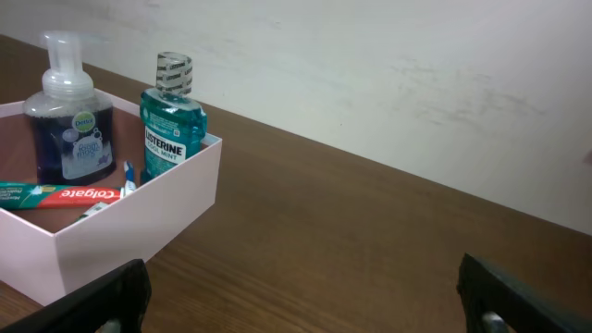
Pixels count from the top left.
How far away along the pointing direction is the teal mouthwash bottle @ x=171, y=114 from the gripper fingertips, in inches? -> ~8.3 inches.
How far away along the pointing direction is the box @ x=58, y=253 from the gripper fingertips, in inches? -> ~3.0 inches.
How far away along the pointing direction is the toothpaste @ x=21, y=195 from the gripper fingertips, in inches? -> ~7.2 inches.
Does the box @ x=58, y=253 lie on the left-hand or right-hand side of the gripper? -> Left.
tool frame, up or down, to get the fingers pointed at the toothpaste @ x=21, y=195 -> Down.
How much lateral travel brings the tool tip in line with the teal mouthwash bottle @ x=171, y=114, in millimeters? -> 119 millimeters left.
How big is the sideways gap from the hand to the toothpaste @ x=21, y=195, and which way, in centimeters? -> 27.2 centimeters left.
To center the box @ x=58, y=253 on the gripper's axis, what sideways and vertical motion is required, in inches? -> 5.9 inches left / 2.3 inches down.
